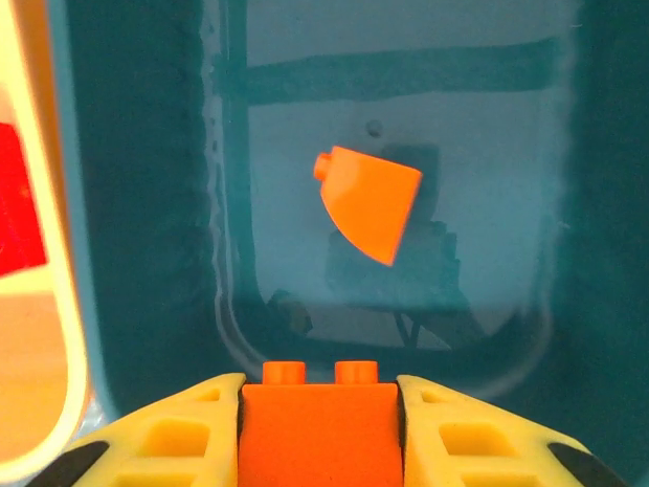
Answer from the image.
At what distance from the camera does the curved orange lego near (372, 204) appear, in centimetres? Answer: 13.0
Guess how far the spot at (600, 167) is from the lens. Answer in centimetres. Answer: 13.0
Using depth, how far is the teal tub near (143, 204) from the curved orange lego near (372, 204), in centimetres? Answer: 7.8
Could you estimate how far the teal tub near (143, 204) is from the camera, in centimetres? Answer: 14.1
